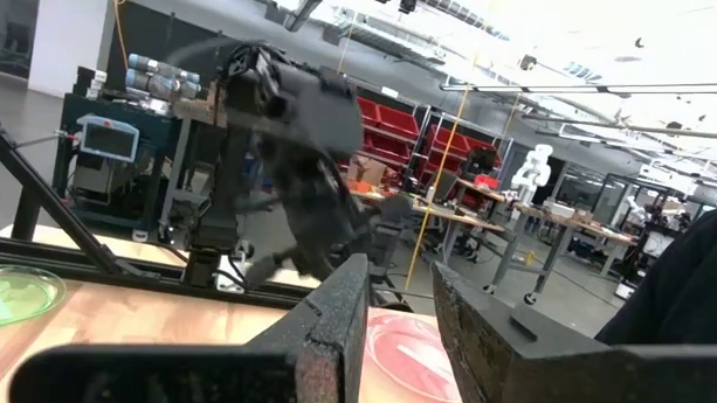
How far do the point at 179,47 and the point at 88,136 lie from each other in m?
1.800

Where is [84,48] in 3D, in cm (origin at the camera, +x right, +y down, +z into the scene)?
(-313.9, -175.8, 424.9)

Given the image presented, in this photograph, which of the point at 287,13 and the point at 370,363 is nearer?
the point at 370,363

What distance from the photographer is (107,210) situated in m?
2.497

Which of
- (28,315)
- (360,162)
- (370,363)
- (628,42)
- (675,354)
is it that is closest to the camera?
(675,354)

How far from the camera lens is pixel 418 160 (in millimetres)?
3898

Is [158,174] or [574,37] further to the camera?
[574,37]

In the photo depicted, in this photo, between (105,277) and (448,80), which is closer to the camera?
(105,277)

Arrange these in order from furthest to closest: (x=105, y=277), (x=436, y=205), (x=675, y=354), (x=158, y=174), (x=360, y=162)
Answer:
(x=436, y=205), (x=360, y=162), (x=158, y=174), (x=105, y=277), (x=675, y=354)

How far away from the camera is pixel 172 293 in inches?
25.57

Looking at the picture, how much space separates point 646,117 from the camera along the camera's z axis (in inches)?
193.08

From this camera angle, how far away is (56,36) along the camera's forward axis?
4.188m

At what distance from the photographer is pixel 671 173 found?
500.1 centimetres

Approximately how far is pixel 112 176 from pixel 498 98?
4.733 meters

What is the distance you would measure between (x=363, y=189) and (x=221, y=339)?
2.491 metres

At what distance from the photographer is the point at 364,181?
3259 millimetres

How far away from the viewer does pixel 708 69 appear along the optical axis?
377.6 cm

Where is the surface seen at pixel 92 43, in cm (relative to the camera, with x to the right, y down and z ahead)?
(-305.0, -181.5, 425.7)

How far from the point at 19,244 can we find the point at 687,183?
657.1 centimetres

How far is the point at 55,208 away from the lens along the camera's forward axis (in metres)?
0.564

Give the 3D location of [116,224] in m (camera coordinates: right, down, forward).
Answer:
(-1.595, 0.153, 2.449)

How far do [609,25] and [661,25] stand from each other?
412 mm

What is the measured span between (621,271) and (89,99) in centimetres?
619.7
